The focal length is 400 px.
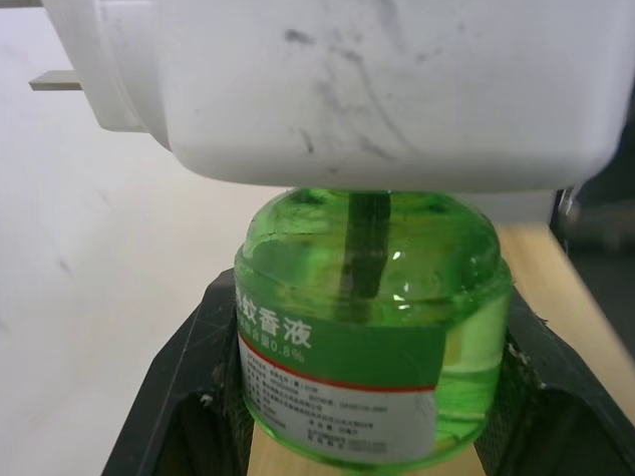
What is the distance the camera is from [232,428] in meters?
0.061

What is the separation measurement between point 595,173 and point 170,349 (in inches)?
2.59

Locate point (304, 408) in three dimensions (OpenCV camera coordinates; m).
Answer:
(-0.002, 0.025, 0.058)

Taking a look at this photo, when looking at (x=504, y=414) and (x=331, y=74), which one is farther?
(x=504, y=414)

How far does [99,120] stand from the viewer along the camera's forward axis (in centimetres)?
5.5

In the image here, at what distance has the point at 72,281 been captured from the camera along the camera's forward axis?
0.162m

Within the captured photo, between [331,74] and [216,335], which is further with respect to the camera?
[216,335]

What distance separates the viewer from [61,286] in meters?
0.158

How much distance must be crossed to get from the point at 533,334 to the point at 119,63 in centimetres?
7.3

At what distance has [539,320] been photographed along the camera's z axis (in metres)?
0.069

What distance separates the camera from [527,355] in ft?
0.202

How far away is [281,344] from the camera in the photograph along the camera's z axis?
0.186ft

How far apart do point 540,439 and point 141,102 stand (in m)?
0.075

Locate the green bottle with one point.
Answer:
(372, 329)

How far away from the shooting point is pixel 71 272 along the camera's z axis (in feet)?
0.532

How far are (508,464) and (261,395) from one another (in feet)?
0.137

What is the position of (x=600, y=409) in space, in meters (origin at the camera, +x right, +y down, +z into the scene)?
(0.040, 0.024, 0.055)
